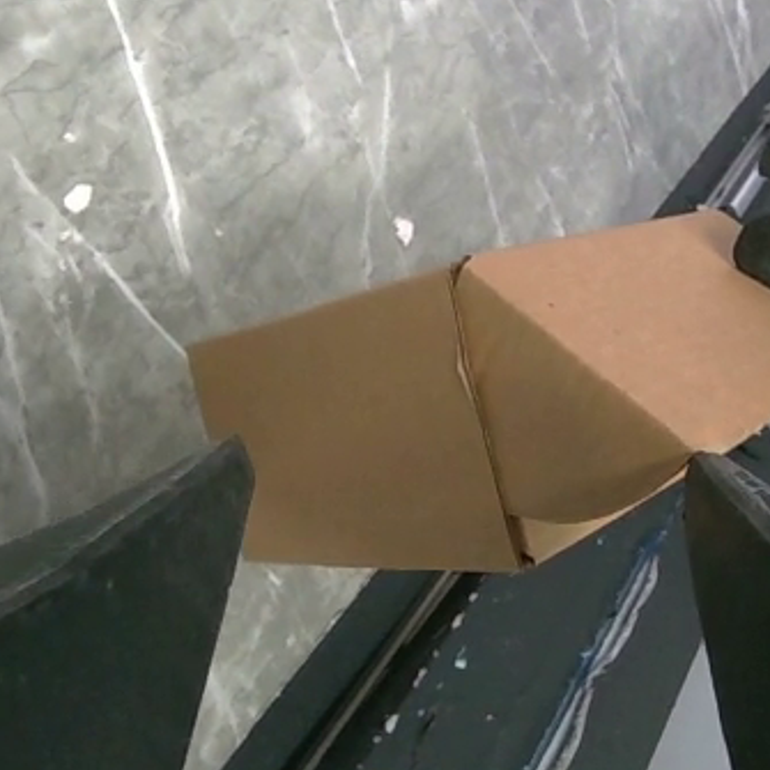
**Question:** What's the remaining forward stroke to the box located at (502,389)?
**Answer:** approximately 18 mm

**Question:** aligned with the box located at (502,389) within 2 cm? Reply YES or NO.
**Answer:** YES

